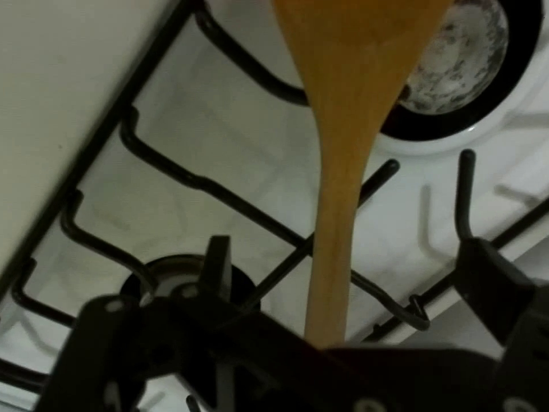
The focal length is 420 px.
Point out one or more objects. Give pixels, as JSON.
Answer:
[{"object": "handle", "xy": [334, 246]}]

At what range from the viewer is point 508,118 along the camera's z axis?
9.25 inches

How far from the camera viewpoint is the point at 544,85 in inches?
8.92

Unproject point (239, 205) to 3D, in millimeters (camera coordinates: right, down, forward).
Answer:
(-17, 0, 201)

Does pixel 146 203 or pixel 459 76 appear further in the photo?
pixel 146 203

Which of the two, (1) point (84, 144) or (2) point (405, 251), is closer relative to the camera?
(1) point (84, 144)

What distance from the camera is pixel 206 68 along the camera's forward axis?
199 millimetres

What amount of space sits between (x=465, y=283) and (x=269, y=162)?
119 millimetres

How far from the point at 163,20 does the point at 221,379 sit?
5.99 inches

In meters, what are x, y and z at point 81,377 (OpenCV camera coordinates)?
(-0.039, 0.034, 0.083)

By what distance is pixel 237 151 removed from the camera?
22.7 centimetres

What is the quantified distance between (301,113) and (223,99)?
0.135 feet

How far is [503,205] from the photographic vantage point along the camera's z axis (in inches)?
10.29

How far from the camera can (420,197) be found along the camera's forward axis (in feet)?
0.85

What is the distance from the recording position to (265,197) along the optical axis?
0.25 m

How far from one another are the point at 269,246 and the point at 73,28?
0.16m

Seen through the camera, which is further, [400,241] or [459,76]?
[400,241]

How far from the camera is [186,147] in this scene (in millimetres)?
222
